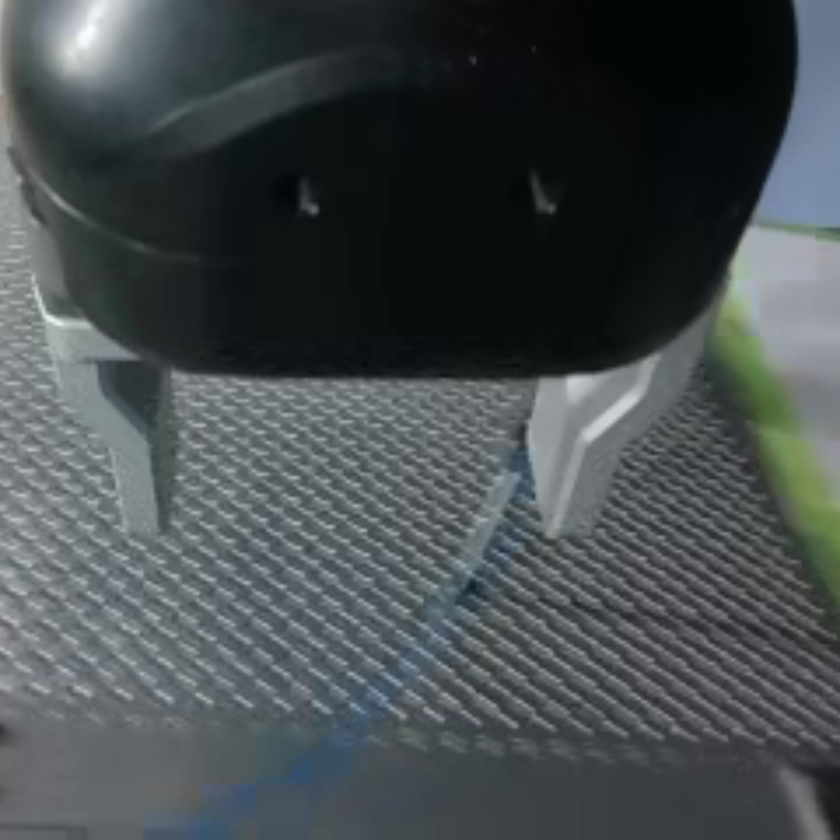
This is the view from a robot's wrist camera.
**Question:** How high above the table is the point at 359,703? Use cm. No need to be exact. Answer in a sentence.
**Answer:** It's 0 centimetres up.

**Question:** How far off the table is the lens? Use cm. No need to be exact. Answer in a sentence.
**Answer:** The camera is at 44 centimetres.

